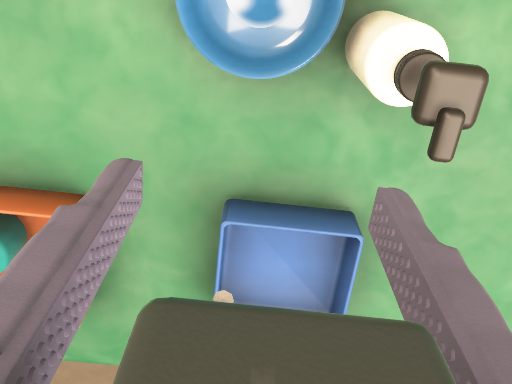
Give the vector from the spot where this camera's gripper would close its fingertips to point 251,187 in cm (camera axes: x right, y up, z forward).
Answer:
(-0.4, 0.4, 18.8)

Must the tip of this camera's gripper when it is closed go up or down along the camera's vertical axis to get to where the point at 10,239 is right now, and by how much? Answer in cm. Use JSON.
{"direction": "down", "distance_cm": 3.3}

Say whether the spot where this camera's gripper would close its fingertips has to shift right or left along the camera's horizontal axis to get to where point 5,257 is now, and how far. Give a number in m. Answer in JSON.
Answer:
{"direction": "left", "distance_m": 0.178}

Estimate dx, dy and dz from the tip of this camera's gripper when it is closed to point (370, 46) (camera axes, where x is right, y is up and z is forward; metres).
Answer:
(0.058, 0.076, 0.077)

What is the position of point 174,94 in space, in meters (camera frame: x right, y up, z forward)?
(-0.056, 0.067, 0.327)

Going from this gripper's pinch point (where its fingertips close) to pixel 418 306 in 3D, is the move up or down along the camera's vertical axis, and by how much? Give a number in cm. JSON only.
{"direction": "down", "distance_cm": 2.8}

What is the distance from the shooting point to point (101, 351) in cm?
42.7

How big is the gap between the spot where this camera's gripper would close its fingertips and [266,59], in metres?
0.155

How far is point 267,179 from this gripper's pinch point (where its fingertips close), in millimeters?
185

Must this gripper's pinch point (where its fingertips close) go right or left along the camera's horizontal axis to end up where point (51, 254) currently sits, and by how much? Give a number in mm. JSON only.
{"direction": "left", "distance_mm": 47}

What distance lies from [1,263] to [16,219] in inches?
1.48

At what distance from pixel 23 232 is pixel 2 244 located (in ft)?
0.088

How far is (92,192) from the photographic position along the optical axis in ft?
0.452

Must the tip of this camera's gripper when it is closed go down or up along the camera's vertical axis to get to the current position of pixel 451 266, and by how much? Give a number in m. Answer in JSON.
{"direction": "down", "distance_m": 0.018}

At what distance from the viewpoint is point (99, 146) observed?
0.344m

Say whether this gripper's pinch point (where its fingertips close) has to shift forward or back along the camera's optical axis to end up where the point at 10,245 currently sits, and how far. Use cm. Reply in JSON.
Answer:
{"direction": "forward", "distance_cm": 17.6}

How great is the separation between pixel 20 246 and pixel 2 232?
21mm

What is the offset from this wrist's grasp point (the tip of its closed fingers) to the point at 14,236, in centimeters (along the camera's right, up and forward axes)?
(-17.8, -3.2, 18.2)

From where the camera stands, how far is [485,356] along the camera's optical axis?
0.093 metres

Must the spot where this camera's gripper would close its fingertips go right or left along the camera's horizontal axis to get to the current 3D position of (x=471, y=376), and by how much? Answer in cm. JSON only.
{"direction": "right", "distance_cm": 4.0}
